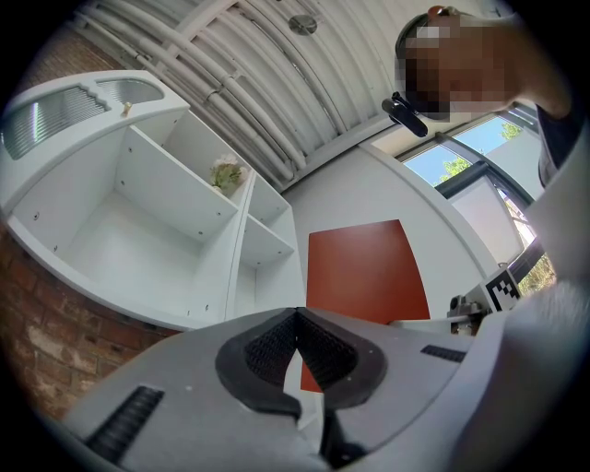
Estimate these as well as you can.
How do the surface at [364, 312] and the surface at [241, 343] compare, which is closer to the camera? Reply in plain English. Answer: The surface at [241, 343] sits closer.
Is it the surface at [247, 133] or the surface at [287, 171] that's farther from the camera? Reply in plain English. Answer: The surface at [287, 171], it's more distant.
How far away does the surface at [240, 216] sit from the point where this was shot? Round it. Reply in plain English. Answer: Roughly 0.40 metres from the viewpoint.
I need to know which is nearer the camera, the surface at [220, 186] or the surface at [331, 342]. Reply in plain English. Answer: The surface at [331, 342] is in front.
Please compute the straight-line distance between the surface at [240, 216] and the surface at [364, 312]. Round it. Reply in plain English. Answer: Roughly 0.39 metres in a straight line.
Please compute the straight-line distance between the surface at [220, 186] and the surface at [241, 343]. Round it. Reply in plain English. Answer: About 0.58 metres, straight-line.
